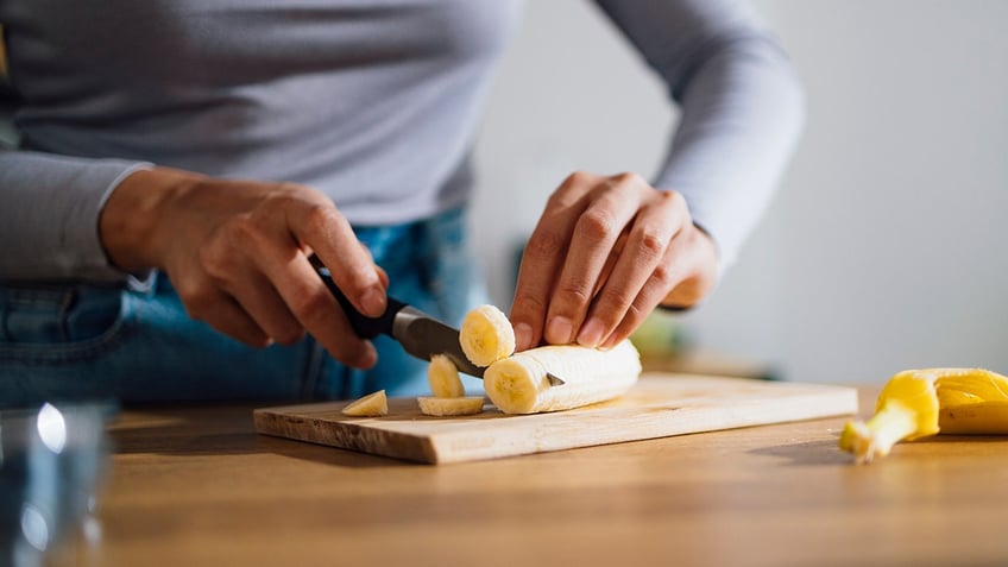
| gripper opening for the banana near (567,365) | 34 millimetres |
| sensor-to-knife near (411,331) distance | 896 millimetres |
